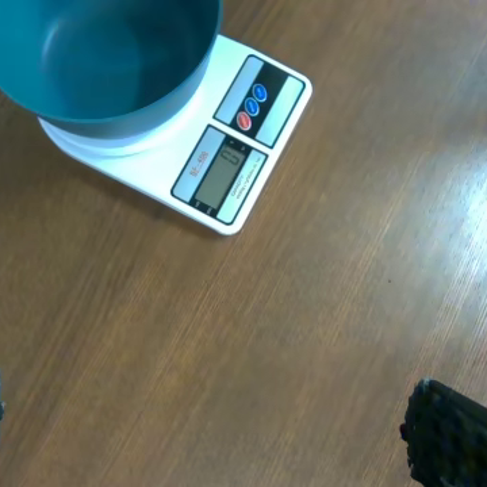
<question>How far forward must the end effector still travel before its fingertips come level with the scale located at x=199, y=163, in cm? No need to be exact. Write numbers in words.</question>
<answer>twenty-eight centimetres</answer>
<question>What lateral offset separates the scale located at x=199, y=163 from the gripper's fingertips, in cm? No need to be exact. Write numbers in words.</question>
<answer>left one centimetre</answer>
